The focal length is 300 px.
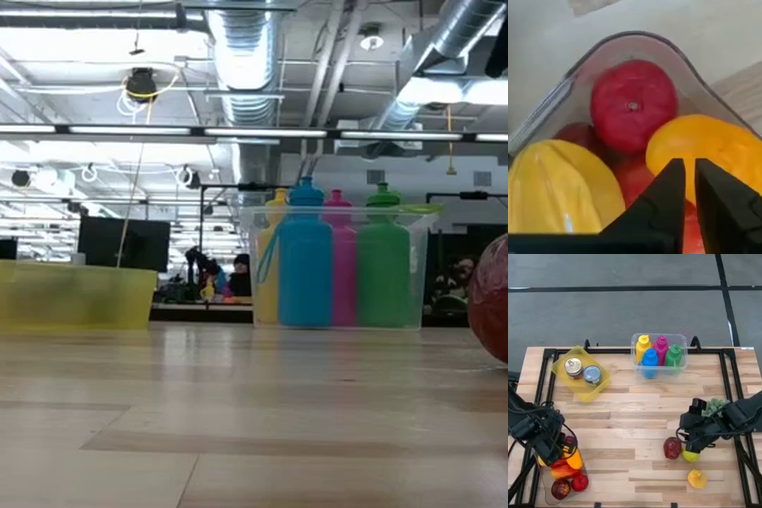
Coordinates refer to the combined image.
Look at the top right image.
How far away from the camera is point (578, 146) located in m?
0.195

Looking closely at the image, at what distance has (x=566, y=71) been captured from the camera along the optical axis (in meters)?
0.251

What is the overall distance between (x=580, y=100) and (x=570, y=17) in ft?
0.219

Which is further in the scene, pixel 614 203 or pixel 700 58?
pixel 700 58

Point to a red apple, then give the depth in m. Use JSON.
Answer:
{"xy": [632, 104], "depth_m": 0.194}

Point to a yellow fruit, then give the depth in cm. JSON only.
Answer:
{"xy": [556, 192], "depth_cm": 17.4}

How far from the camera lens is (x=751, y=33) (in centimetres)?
24.4

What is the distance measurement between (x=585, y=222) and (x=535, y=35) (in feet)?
0.503

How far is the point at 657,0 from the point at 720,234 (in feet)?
0.683

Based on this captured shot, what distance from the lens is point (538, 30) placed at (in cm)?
24.3

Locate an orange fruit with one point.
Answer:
(715, 158)

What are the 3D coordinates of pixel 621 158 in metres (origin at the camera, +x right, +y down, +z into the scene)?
(-0.009, 0.022, 0.217)

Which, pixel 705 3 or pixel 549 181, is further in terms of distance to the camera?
pixel 705 3

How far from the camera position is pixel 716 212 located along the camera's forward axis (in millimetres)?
75

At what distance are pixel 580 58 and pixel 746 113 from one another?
150 mm

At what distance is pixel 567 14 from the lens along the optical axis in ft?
0.787

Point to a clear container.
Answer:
[686, 70]

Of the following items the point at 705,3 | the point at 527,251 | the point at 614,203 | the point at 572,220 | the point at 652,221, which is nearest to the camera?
the point at 527,251

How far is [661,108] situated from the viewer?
0.195 m

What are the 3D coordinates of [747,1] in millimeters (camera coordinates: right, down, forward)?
(93, -104, 238)

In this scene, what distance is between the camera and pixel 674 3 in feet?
0.782
